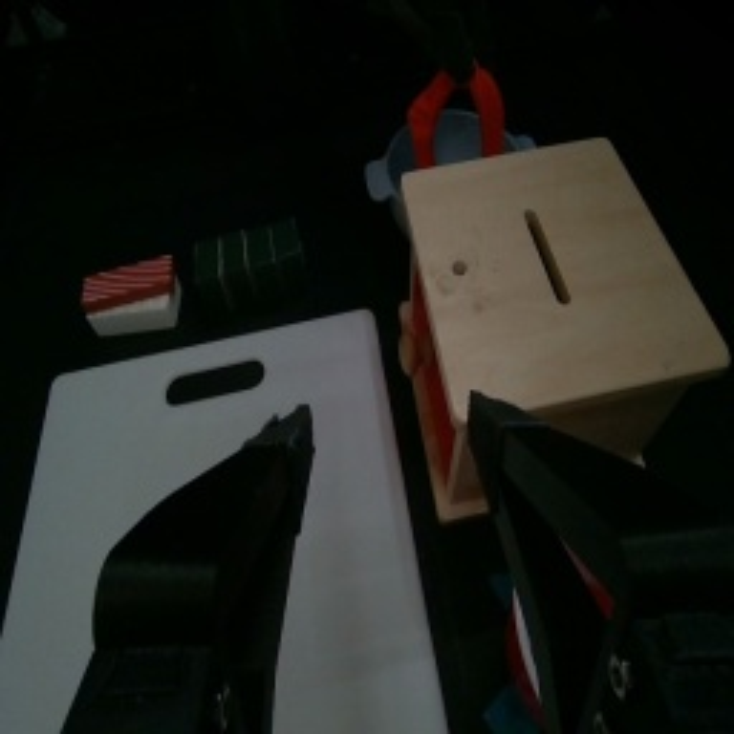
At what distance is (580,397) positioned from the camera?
196mm

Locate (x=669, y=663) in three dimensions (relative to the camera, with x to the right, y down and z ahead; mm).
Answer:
(45, 33, 66)

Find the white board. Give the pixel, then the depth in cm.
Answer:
(150, 454), 30.6 cm

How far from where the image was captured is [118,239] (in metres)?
0.41

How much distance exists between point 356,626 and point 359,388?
0.12 meters

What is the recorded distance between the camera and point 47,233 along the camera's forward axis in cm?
42.5

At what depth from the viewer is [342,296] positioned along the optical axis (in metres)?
0.36

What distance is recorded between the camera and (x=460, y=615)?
25.1 cm

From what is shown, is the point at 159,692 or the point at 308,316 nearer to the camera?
the point at 159,692

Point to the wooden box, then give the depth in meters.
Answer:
[560,291], 0.228 meters

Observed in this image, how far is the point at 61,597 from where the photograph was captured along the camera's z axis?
0.880ft

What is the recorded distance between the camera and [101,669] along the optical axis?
6.8 centimetres

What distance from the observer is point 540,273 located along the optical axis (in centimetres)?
22.8

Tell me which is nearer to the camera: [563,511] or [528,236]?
[563,511]

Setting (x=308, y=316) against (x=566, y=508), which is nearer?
(x=566, y=508)

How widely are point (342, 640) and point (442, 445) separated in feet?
0.33

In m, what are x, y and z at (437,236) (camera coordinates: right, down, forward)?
(0.039, -0.053, 0.243)

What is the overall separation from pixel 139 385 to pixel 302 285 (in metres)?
0.14
